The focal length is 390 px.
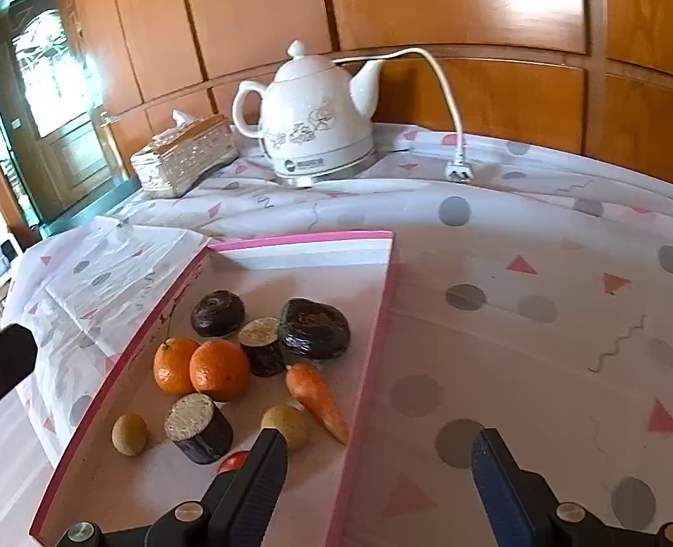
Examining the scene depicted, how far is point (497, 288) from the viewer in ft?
0.92

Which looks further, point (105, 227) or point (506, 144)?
point (105, 227)

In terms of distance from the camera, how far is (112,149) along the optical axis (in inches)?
54.03

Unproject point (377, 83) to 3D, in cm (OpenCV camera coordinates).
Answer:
(4.7, -25.3, 47.1)

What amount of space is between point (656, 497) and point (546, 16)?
1.610ft

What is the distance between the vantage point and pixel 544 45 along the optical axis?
0.37m

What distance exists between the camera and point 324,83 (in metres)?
0.46

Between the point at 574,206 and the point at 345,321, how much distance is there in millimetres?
254

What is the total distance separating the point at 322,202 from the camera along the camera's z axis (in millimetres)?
417

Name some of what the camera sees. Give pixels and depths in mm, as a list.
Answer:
- pink tray [375, 329]: 224 mm
- carrot [318, 399]: 207 mm
- desk [609, 333]: 225 mm
- dark fruit [314, 328]: 237 mm

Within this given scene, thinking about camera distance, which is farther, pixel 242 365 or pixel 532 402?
pixel 242 365

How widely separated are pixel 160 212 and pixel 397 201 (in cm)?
40.2

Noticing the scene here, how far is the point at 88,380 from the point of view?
292mm

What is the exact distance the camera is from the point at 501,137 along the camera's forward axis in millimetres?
477

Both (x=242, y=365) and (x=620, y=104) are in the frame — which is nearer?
(x=242, y=365)

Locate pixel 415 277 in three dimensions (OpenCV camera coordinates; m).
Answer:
(0.062, 0.003, 0.306)

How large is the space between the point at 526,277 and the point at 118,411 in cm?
33.2

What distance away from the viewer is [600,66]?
33.8 cm
